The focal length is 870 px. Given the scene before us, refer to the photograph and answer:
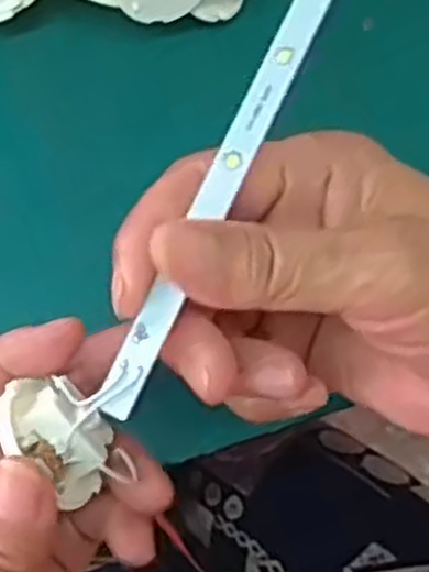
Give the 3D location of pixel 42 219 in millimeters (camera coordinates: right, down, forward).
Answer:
(-66, -25, 327)

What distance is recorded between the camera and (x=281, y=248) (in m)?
0.215

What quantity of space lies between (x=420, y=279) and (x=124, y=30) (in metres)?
0.187

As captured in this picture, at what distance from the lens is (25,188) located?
328mm

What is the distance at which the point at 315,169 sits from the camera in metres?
0.241

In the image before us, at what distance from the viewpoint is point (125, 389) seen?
22.1cm

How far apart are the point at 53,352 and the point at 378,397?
9.3cm

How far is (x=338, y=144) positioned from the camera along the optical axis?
0.797ft

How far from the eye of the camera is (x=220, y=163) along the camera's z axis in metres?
0.233

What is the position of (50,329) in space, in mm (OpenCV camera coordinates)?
(-46, 12, 244)

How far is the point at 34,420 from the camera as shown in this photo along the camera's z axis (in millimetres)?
237

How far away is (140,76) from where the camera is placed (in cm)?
34.4

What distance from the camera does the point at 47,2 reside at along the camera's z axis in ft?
1.118

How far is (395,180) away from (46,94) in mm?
156

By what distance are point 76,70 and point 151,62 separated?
30mm

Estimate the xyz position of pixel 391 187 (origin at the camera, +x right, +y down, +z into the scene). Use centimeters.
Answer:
(4.7, -2.7, 24.0)
